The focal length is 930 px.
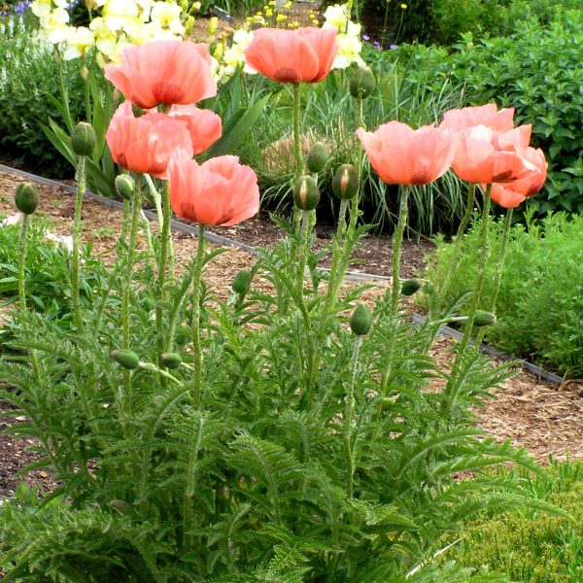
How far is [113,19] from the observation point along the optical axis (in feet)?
10.5

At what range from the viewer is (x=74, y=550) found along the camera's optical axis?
64.7 inches

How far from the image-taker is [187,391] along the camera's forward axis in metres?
1.55

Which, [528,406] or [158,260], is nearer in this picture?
[158,260]

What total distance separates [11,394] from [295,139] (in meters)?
0.77

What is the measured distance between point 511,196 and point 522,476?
1.53m

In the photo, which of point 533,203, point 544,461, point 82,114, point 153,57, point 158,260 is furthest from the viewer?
point 82,114

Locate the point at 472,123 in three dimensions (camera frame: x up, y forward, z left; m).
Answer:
(0.33, 1.86, -0.36)

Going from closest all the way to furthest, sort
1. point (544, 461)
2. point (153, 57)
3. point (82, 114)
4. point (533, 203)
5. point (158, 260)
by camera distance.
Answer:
1. point (153, 57)
2. point (158, 260)
3. point (544, 461)
4. point (533, 203)
5. point (82, 114)

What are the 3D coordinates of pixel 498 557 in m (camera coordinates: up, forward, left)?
(-0.75, 2.65, -0.59)

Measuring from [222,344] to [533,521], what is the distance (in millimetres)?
1463

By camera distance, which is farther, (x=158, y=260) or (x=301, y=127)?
(x=301, y=127)

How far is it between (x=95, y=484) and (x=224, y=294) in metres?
2.61

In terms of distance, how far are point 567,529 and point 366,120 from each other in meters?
3.99

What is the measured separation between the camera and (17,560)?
1.64 m

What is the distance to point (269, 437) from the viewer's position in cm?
176

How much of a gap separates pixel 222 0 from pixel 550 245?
10.5 m

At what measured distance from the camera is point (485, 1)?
11.5 m

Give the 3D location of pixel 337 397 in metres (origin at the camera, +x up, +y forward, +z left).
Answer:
(-0.21, 1.88, -0.09)

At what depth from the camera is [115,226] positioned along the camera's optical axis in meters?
5.44

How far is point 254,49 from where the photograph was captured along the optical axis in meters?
1.75

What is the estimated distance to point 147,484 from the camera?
5.65 ft

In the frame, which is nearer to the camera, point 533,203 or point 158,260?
point 158,260
